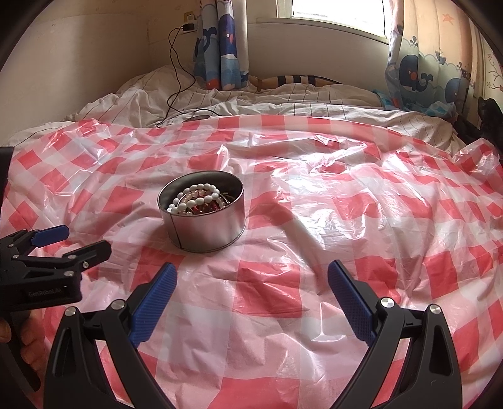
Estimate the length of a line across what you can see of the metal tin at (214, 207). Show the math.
Physical size ≈ 8.7 cm
Edge pixels: (165, 224), (244, 198)
Size in the image = √((244 - 165)² + (224 - 198)²) = 83 px
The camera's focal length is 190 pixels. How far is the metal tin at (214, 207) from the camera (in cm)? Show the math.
Depth = focal length · physical size / size in the image = 190 · 8.7 / 83 = 19.9 cm
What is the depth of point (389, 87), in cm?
59.4
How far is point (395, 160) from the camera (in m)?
0.36
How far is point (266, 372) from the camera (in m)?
0.10
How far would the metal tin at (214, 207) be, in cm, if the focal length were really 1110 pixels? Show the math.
Depth = focal length · physical size / size in the image = 1110 · 8.7 / 83 = 116.3 cm
